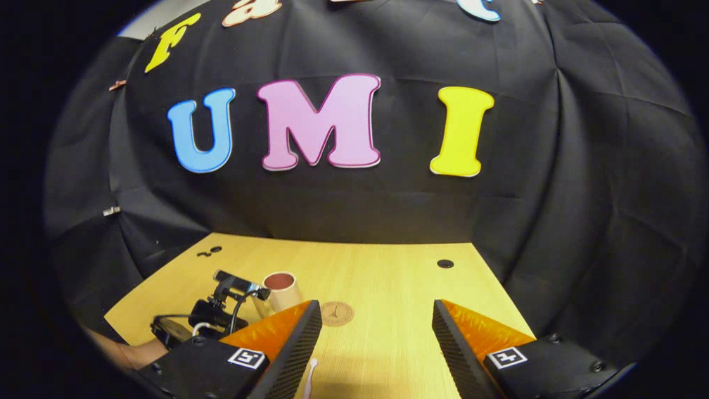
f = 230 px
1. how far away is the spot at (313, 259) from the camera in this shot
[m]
0.695 m
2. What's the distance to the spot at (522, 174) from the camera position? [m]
0.604 m
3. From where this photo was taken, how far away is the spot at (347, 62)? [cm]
52.8 cm
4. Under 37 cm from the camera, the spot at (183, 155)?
no
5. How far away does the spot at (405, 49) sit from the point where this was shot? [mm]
499 mm
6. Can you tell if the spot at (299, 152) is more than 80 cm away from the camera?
no
